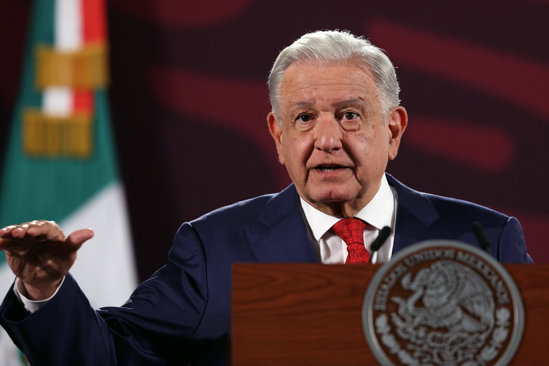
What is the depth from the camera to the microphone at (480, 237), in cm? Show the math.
Edges: (472, 221), (490, 253)
Real size across the line of sight ≈ 4.5 cm
Apparent size = √((490 - 472)² + (253 - 221)²) = 37 px
Focal length ≈ 4240 px
Depth = focal length × real size / apparent size = 4240 × 4.5 / 37 = 515.7 cm
